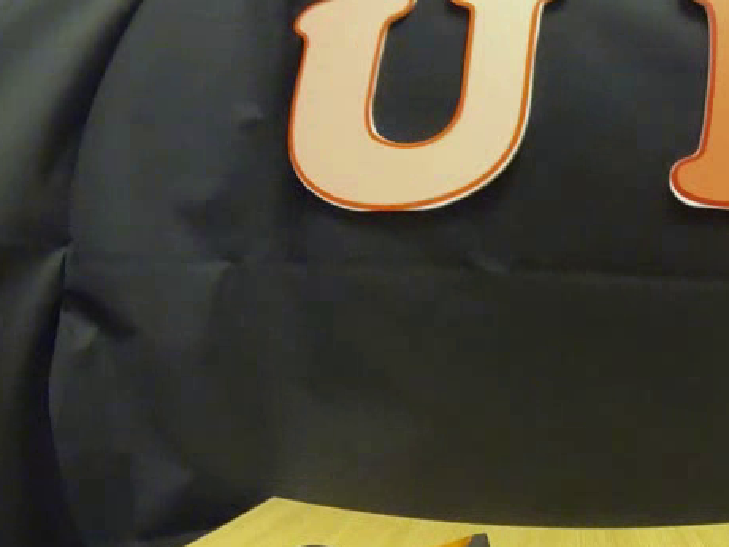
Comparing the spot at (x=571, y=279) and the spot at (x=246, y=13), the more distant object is the spot at (x=246, y=13).
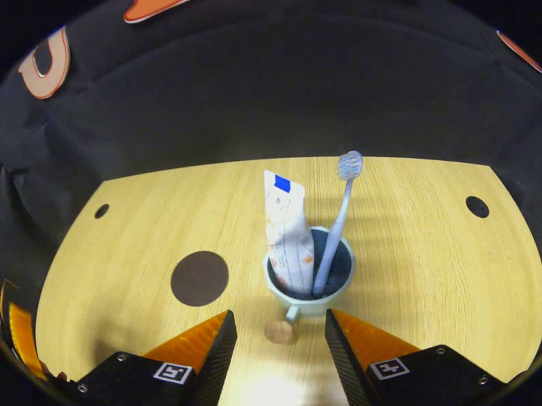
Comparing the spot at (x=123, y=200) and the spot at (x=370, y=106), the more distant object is the spot at (x=123, y=200).
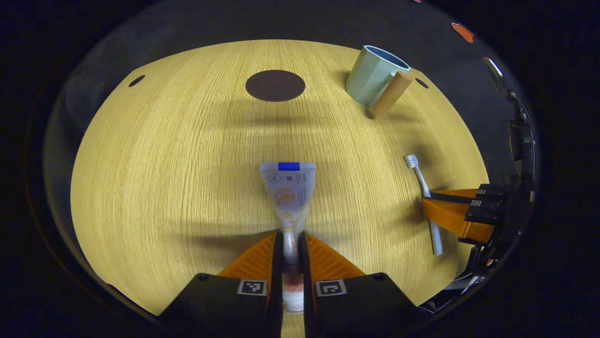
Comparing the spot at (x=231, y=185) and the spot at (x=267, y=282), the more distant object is the spot at (x=231, y=185).
